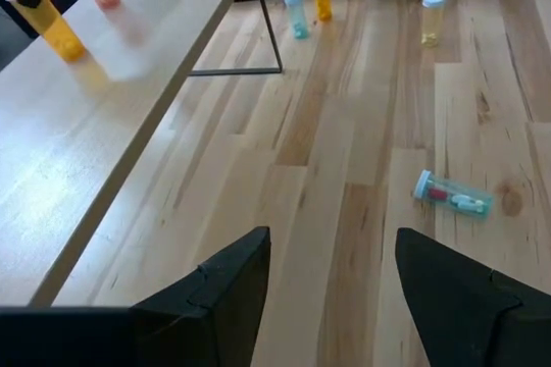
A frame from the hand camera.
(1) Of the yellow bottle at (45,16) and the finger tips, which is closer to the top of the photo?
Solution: The yellow bottle at (45,16).
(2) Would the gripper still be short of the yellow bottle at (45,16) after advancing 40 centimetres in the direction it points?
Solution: No.
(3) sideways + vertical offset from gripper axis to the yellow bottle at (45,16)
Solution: Left by 23.0 centimetres / up by 9.5 centimetres.
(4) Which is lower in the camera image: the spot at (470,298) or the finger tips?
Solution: The spot at (470,298).
